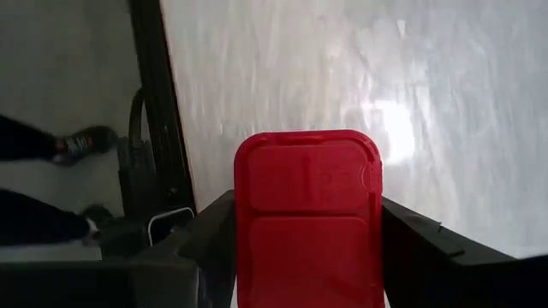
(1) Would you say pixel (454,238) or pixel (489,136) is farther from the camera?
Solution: pixel (489,136)
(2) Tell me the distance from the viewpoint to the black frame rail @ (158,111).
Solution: about 0.178 m
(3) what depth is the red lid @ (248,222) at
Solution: about 0.086 m
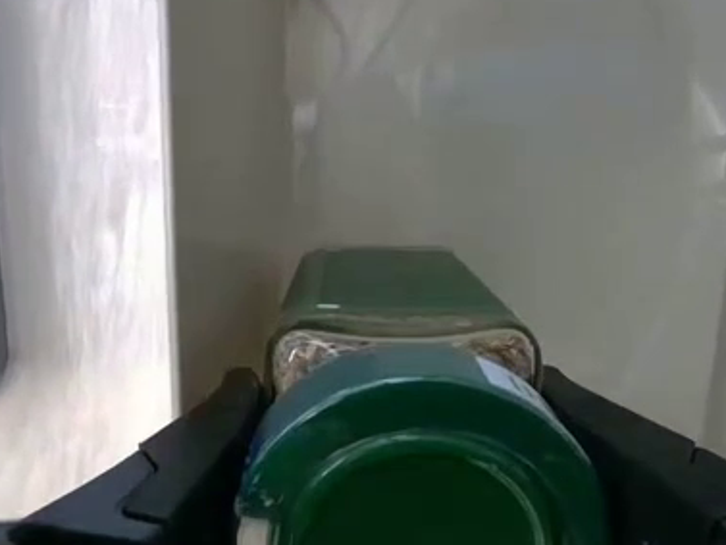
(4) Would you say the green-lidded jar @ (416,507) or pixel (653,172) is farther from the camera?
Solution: pixel (653,172)
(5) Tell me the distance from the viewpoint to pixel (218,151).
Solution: about 0.168 m
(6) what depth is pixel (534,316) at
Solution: about 0.179 m
